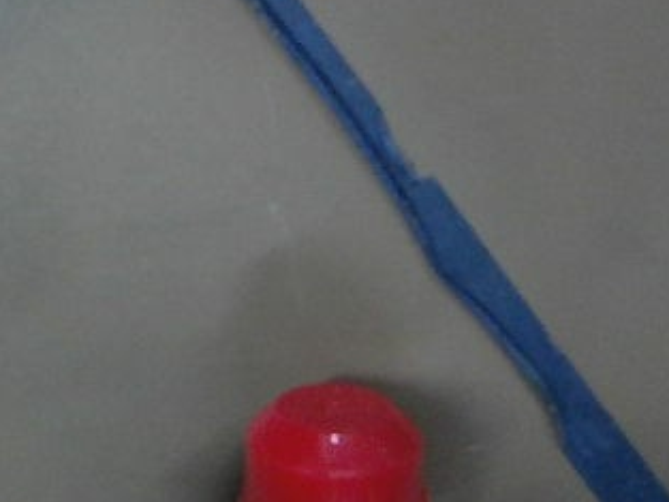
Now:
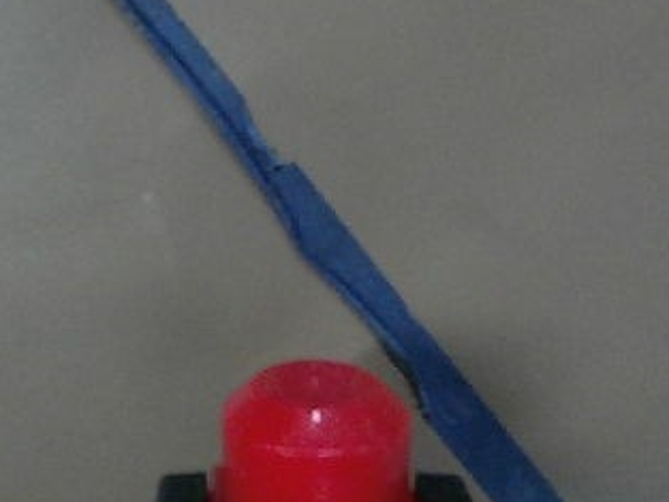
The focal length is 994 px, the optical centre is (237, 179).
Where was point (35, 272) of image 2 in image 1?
[152, 282]
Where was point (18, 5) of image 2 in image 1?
[146, 4]
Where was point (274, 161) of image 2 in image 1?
[411, 176]
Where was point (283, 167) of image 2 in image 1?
[420, 183]
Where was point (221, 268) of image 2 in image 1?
[347, 285]
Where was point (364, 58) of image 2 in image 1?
[513, 70]
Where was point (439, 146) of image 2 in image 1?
[589, 165]
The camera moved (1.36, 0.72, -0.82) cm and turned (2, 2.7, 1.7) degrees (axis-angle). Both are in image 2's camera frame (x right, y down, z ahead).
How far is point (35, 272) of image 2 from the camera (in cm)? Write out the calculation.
Match in image 1: (152, 282)
Lens distortion: small
Corrected for the turn = (152, 282) rotated by (-2, -2.7, -1.7) degrees = (108, 321)
Shift in x = 108 - 35 = 73 px
Pixels from centre = 108 - 237 = -129 px
Depth = (focal length · move right - pixels from centre · move ahead) / shift = (994 · 1.36 - (-129) · (-0.82)) / 73 = (1351.84 - 105.78) / 73 = 1246.06 / 73 = 17.1 cm
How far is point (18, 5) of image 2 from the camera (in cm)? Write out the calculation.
Match in image 1: (146, 4)
Lens distortion: small
Corrected for the turn = (146, 4) rotated by (-2, -2.7, -1.7) degrees = (95, 42)
Shift in x = 95 - 18 = 77 px
Pixels from centre = 95 - 237 = -142 px
Depth = (focal length · move right - pixels from centre · move ahead) / shift = (994 · 1.36 - (-142) · (-0.82)) / 77 = (1351.84 - 116.44) / 77 = 1235.4 / 77 = 16.0 cm
